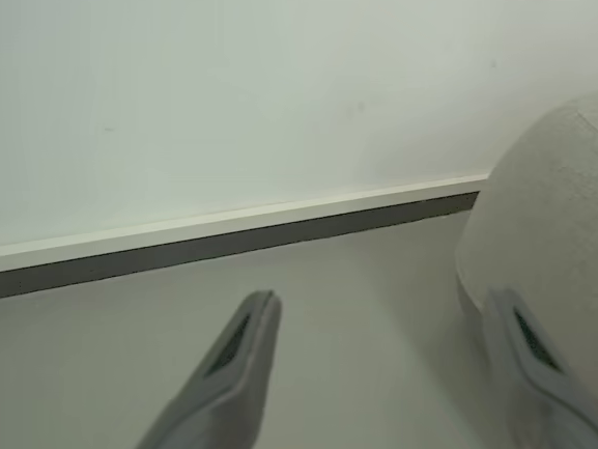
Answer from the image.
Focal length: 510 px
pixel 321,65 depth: 562 mm
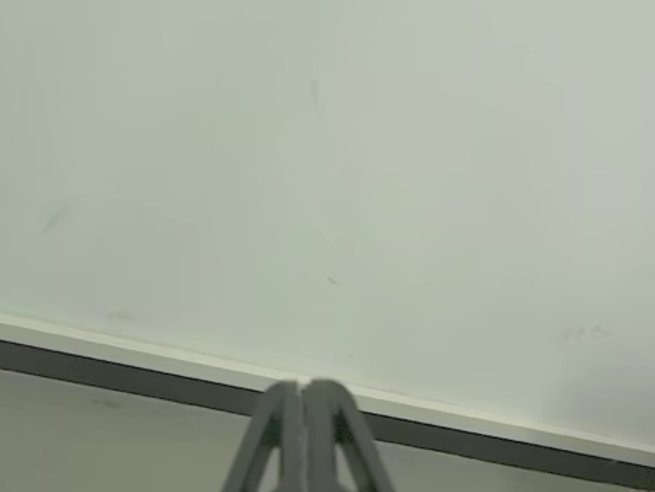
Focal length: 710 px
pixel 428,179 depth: 658 mm
